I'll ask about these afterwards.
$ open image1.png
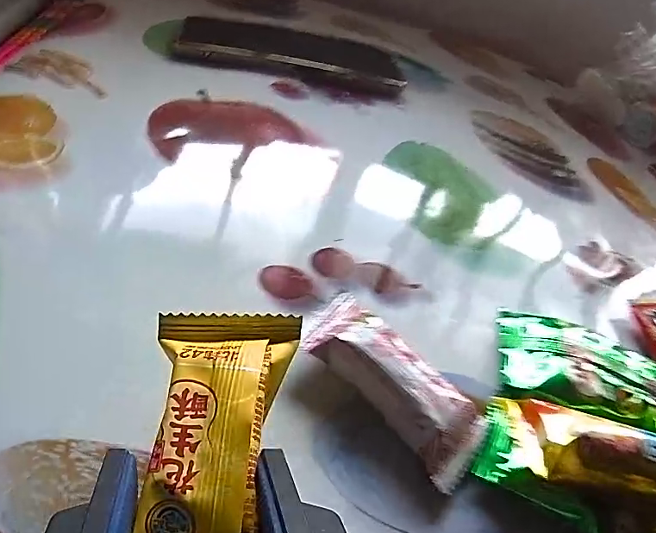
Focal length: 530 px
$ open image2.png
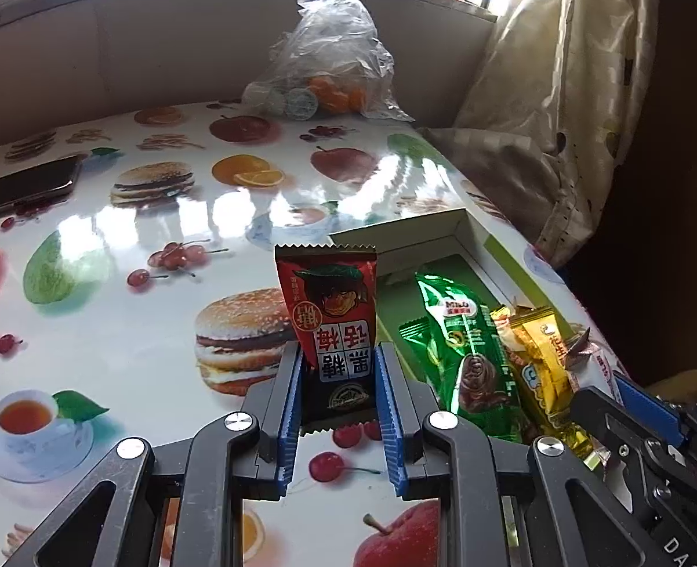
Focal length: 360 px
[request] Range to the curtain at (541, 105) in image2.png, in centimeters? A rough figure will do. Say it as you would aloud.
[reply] Sixty centimetres
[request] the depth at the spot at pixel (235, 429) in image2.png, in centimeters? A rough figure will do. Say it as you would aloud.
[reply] Eight centimetres
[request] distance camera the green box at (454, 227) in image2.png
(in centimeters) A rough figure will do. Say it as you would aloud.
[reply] Thirty-three centimetres
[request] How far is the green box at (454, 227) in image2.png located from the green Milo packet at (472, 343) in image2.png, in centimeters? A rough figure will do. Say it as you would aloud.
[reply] Fifteen centimetres
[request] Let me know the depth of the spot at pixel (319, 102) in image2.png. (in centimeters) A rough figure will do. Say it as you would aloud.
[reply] Forty-six centimetres
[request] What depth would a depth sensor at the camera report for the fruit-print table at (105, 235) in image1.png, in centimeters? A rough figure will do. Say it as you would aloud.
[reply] Twenty centimetres
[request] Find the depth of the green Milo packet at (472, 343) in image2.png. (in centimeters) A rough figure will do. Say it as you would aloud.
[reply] Twenty-one centimetres
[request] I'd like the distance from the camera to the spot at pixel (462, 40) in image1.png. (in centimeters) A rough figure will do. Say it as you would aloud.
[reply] Fifty-four centimetres
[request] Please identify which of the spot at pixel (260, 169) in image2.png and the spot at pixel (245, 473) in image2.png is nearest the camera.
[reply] The spot at pixel (245, 473) in image2.png
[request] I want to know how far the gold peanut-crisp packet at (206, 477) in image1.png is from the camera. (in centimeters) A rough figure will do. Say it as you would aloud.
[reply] Eleven centimetres
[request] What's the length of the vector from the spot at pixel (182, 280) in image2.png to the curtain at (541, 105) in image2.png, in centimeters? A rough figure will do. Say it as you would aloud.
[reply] Seventy-three centimetres
